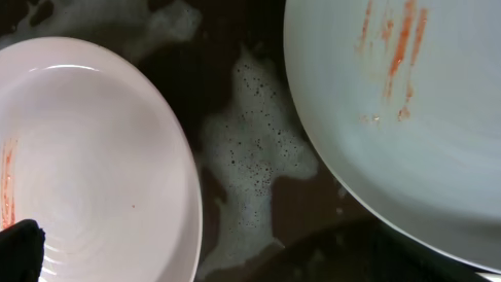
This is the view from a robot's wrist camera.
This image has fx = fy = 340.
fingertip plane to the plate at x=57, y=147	10 centimeters
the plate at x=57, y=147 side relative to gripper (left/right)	left
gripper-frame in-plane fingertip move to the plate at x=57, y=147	left by 9 centimeters and down by 3 centimeters
